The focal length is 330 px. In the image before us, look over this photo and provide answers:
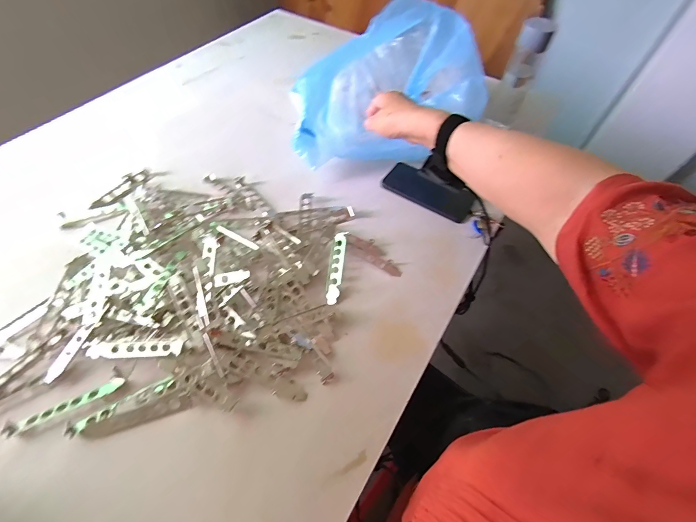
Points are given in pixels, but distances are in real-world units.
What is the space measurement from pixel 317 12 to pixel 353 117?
118.5cm

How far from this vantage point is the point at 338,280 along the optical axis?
503 millimetres

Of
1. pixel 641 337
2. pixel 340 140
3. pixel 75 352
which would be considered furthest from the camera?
pixel 340 140

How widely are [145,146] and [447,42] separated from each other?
2.359ft

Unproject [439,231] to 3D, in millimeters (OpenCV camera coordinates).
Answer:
(157, -51, 573)

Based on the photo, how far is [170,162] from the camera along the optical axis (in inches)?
30.28

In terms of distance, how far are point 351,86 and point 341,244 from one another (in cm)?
36.8

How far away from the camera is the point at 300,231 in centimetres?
55.1

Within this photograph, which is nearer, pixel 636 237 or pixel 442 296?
pixel 636 237

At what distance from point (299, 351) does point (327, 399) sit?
0.228 feet

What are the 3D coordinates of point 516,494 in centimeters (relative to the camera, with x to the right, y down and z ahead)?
(10.9, 15.1, 21.6)

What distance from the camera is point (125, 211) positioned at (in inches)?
22.50

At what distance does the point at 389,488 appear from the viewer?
1.642ft

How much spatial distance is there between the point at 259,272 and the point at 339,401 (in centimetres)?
22.1

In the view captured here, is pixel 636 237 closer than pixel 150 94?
Yes

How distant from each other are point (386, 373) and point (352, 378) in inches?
1.72

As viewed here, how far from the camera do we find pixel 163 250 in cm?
51.8

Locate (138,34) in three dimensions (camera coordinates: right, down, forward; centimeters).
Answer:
(-95.5, -103.1, 152.4)

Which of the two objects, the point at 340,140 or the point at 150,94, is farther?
the point at 150,94

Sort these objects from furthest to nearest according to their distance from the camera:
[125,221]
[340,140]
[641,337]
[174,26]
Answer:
1. [174,26]
2. [340,140]
3. [125,221]
4. [641,337]

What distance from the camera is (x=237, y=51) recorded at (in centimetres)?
92.5

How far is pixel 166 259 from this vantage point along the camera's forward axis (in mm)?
505

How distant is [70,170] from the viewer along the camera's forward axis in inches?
31.24
